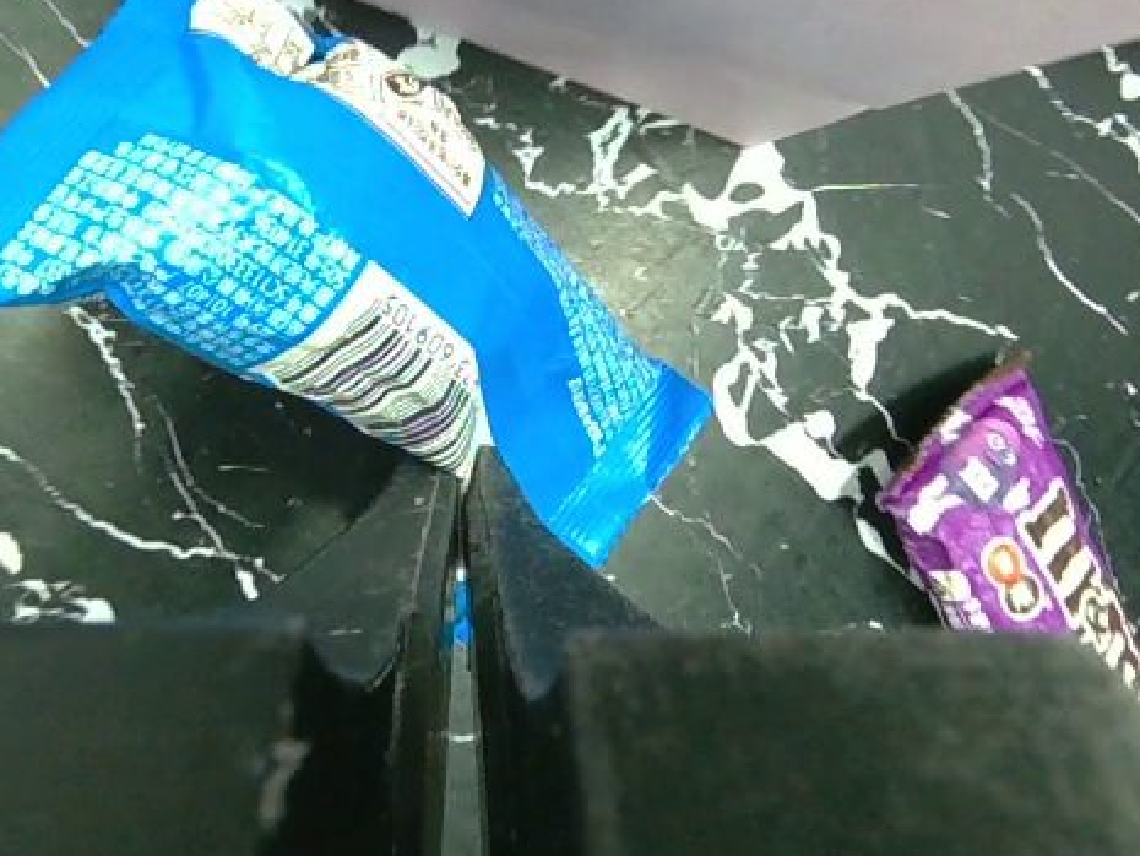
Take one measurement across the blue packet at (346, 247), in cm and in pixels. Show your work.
Physical size ≈ 4.0 cm
Edge pixels: (289, 390), (416, 76)
Size in pixels = √((416 - 289)² + (390 - 76)²) = 339 px
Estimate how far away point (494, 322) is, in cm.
12.6
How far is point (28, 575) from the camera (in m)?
0.183
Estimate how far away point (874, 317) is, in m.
0.238
